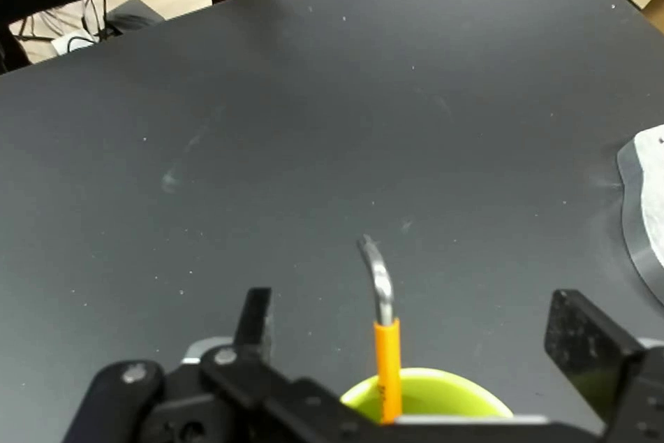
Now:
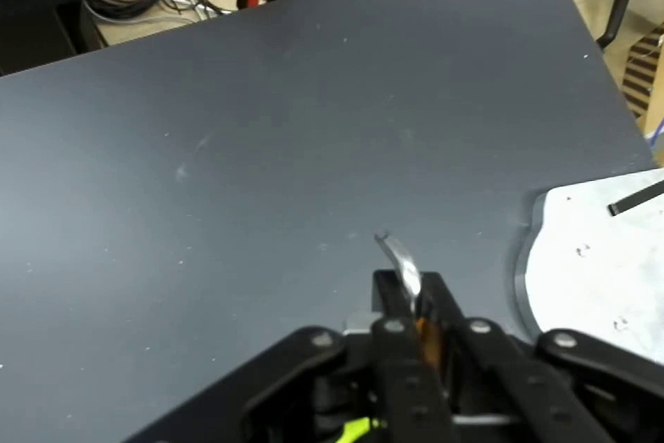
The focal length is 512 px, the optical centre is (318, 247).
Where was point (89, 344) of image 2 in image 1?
[61, 426]
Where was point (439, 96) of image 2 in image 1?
[467, 61]
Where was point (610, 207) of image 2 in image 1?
out of view
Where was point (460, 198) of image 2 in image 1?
[528, 165]
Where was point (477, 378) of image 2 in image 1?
on the gripper
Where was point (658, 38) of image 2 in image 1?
hidden
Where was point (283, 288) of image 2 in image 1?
[332, 305]
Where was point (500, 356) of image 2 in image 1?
on the gripper
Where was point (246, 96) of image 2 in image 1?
[240, 86]
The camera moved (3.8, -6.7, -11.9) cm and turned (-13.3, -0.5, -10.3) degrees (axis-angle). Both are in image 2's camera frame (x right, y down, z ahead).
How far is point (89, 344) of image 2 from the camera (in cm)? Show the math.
Match in image 1: (61, 426)
Lens distortion: small
With the camera's turn undone = (61, 426) rotated by (13.3, 0.5, 10.3) degrees = (61, 255)
Shift in y = 255 - 344 = -89 px
Pixels from centre = 255 - 247 = 8 px
Depth = (focal length * move down - pixels from centre * move ahead) / shift = (512 * (-6.7) - 8 * (-11.9)) / (-89) = (-3430.4 - (-95.2)) / (-89) = -3335.2 / (-89) = 37.5 cm
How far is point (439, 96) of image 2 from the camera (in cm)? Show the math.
Match in image 1: (467, 61)
Lens distortion: small
With the camera's turn undone = (467, 61) rotated by (13.3, 0.5, 10.3) degrees = (536, -53)
Shift in y = -53 - 96 = -149 px
Pixels from centre = -53 - 247 = -300 px
Depth = (focal length * move down - pixels from centre * move ahead) / shift = (512 * (-6.7) - (-300) * (-11.9)) / (-149) = (-3430.4 - 3570) / (-149) = -7000.4 / (-149) = 47.0 cm
